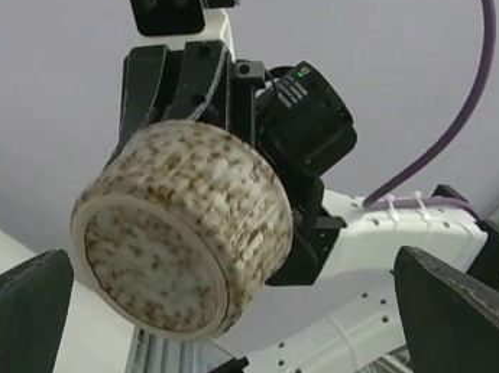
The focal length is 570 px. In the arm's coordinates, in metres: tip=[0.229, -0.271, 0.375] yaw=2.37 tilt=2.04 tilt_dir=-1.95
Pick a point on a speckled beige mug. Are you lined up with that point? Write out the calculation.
Speckled beige mug: at (181, 230)
Where the gripper would land, going straight down: below the image
Error right in the image ≈ -0.012 m
Error up in the image ≈ 0.022 m
Image right, in the arm's axes = (cos(yaw), sin(yaw)) = (cos(2.37), sin(2.37)) = (-0.717, 0.697)
Image up, in the arm's axes = (-sin(yaw), cos(yaw)) = (-0.697, -0.717)
Move = error right · image right + error up · image up = -0.012 · (-0.717, 0.697) + 0.022 · (-0.697, -0.717) = (-0.007, -0.024) m
Target = tip + move = (0.229, -0.271) + (-0.007, -0.024) = (0.222, -0.295) m
Distance to move = √((-0.007)² + (-0.024)²) = 0.025 m
Lined up (within 0.02 m)? 0.025 ≥ 0.02, so no
